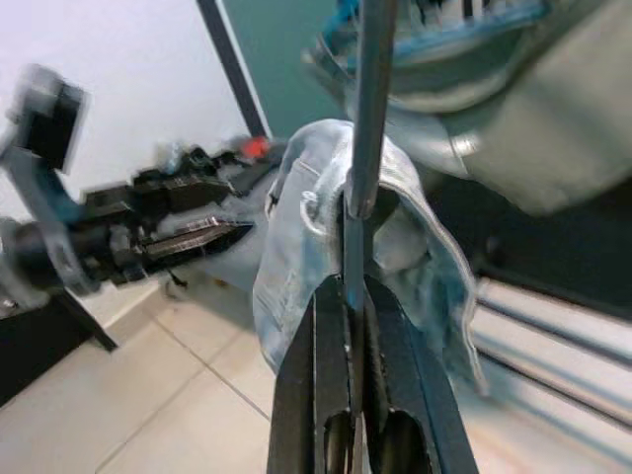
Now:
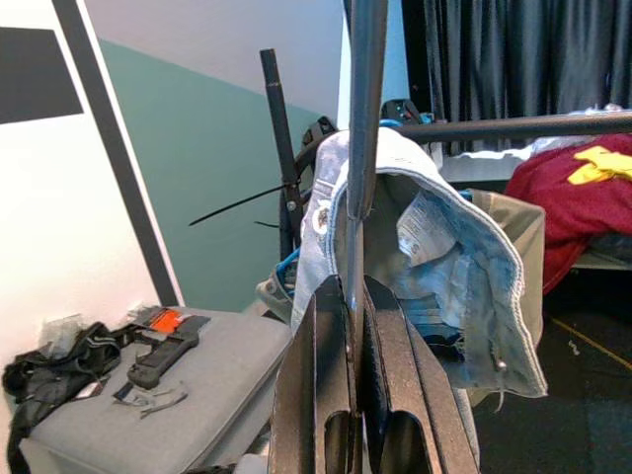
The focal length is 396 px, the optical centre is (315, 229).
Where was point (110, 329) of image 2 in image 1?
[207, 153]
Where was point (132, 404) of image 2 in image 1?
[230, 208]
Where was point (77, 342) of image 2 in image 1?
[183, 162]
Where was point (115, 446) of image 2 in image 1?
hidden
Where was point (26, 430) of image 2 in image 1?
[155, 225]
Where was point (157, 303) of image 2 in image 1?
[247, 133]
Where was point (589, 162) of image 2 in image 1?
out of view
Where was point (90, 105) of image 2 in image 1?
out of view
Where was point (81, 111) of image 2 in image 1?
out of view
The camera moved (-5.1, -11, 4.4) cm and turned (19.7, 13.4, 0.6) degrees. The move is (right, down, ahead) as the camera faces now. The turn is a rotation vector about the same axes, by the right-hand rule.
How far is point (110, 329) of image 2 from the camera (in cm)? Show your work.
Same point in image 1: (207, 153)
Lens distortion: small
Without the rotation = (207, 153) rotated by (-19.7, -13.4, -0.6) degrees = (99, 292)
Shift in y = 292 - 329 = -37 px
Pixels from centre = 292 - 229 = 63 px
Depth = (focal length * move down - pixels from centre * move ahead) / shift = (396 * (-11) - 63 * 4.4) / (-37) = (-4356 - 277.2) / (-37) = -4633.2 / (-37) = 125.2 cm
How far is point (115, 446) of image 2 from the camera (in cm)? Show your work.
Same point in image 1: hidden, so can't triangulate
Depth: about 85.4 cm
